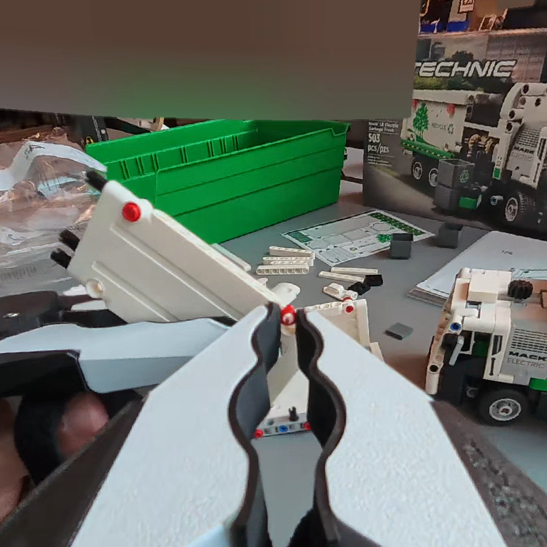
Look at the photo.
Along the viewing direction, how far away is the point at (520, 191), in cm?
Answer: ~51.9 cm.
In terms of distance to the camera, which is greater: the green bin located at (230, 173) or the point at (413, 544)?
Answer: The green bin located at (230, 173).
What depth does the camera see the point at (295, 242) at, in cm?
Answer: ~57.1 cm.
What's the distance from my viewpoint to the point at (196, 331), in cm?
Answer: ~15.6 cm.
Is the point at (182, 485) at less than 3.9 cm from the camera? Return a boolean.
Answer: False
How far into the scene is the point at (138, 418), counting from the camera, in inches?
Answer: ~3.5 in.
